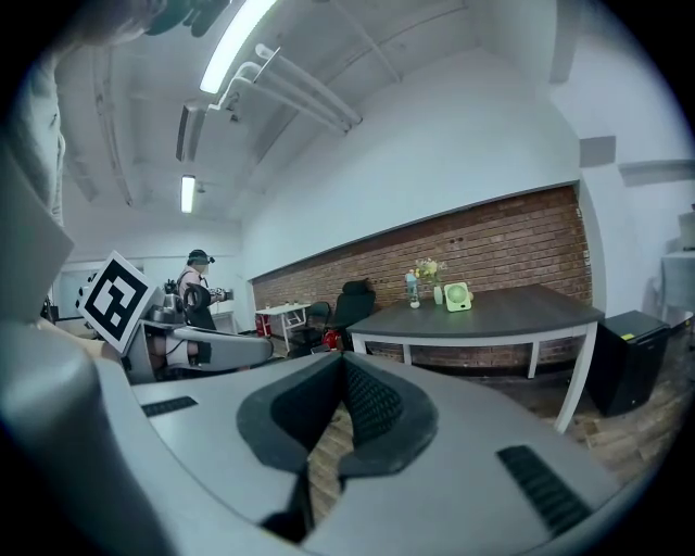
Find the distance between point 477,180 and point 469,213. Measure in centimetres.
about 26.4 cm

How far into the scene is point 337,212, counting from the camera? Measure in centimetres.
about 179.9 cm

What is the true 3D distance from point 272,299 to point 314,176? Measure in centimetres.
about 251.5 cm

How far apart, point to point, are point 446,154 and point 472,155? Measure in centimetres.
about 20.6 cm

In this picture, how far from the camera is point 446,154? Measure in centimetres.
about 102.2 cm

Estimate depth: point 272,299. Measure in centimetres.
about 327.9 cm

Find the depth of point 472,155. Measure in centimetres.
about 89.8 cm

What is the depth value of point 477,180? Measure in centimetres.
about 91.7 cm

